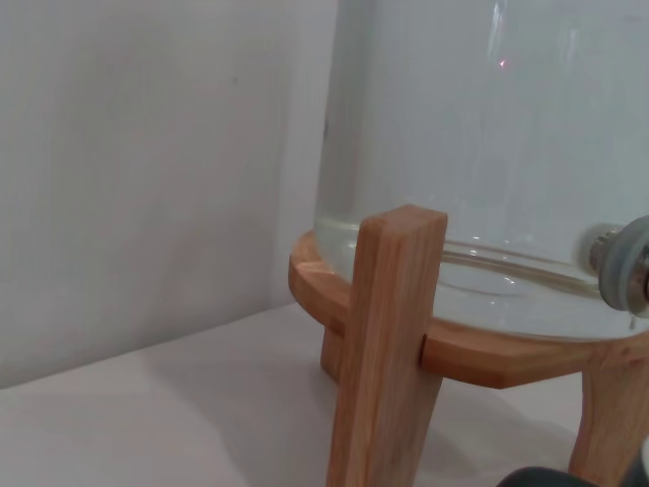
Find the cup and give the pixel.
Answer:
(548,477)

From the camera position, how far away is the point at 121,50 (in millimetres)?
328

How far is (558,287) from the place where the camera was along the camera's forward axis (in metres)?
0.22

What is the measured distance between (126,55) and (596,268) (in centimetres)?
25.5

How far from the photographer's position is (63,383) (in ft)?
1.11

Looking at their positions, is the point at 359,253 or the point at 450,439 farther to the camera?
the point at 450,439

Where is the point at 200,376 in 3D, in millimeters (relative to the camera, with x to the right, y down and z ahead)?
(-68, 76, 360)

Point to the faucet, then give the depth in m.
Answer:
[624,268], 0.197 m

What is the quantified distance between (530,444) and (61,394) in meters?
0.25

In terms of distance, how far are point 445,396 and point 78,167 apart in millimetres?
248

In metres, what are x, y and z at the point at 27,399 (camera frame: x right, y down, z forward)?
(-0.149, 0.079, 0.322)

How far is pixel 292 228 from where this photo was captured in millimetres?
472

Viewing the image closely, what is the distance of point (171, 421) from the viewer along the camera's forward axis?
1.042 feet

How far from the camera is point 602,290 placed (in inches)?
7.99

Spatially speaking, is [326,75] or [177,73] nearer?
[177,73]

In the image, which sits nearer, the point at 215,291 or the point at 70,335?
the point at 70,335

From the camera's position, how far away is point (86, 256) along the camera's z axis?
35.4 cm

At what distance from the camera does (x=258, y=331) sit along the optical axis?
1.392ft

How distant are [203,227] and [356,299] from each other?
0.801 feet
